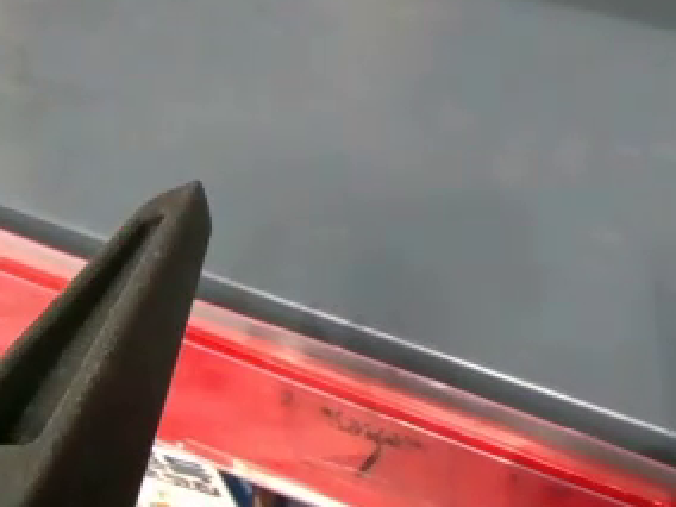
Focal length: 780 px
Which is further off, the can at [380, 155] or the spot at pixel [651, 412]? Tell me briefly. This image doesn't seem to have a can in it.
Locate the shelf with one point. [486, 70]
